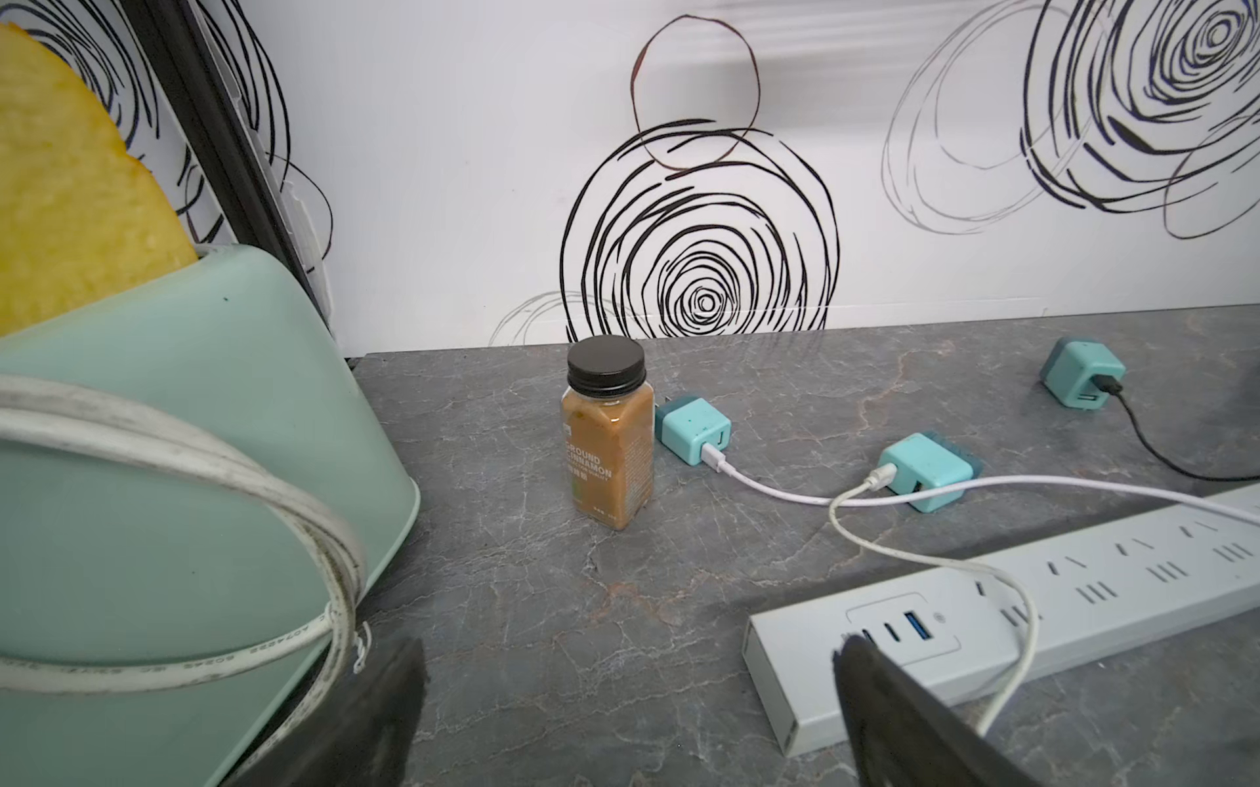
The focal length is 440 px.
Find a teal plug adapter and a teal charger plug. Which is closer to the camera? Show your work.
Teal plug adapter: pixel (1078, 359), depth ≈ 35.2 cm
Teal charger plug: pixel (693, 424), depth ≈ 31.9 cm
Depths: 31.9 < 35.2
Closer: teal charger plug
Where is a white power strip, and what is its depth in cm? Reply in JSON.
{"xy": [1131, 580], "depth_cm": 20.6}
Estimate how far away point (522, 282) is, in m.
0.492
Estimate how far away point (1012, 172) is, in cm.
45.7
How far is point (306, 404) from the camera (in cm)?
19.3
